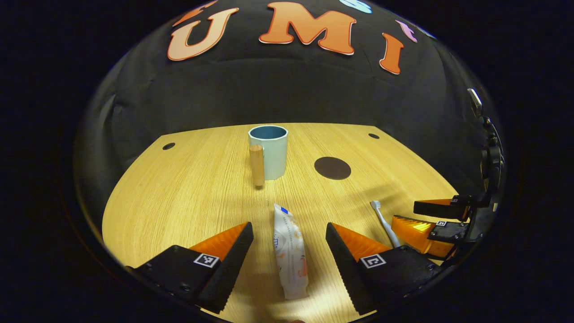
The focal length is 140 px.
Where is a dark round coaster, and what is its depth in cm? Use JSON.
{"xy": [332, 167], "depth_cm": 32.8}
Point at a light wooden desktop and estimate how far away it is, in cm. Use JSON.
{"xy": [189, 188], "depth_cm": 25.4}
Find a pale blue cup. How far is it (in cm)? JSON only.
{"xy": [269, 150], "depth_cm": 23.3}
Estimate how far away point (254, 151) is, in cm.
20.1
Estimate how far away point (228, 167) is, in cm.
32.2
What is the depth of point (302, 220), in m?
0.211
